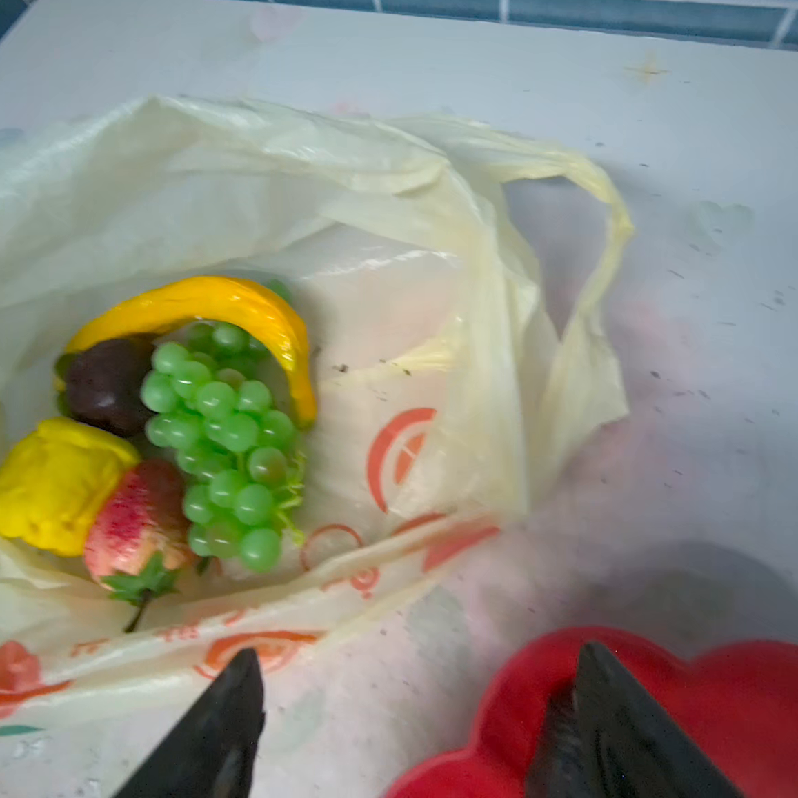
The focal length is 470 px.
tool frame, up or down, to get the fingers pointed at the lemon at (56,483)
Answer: down
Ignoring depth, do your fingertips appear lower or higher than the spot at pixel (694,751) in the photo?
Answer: higher
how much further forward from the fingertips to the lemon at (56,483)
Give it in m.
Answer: approx. 0.133 m
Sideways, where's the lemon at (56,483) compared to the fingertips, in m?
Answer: left by 0.184 m
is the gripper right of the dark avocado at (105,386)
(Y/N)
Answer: Y
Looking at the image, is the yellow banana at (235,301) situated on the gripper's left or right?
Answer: left
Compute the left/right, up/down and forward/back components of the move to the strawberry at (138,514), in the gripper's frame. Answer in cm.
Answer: left by 13.6 cm, down by 6.4 cm, forward by 12.0 cm
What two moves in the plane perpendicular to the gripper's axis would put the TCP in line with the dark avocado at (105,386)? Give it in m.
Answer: left by 0.176 m, down by 0.026 m
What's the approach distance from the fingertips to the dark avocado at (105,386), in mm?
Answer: approx. 178 mm
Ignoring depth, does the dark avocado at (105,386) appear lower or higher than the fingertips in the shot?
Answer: higher
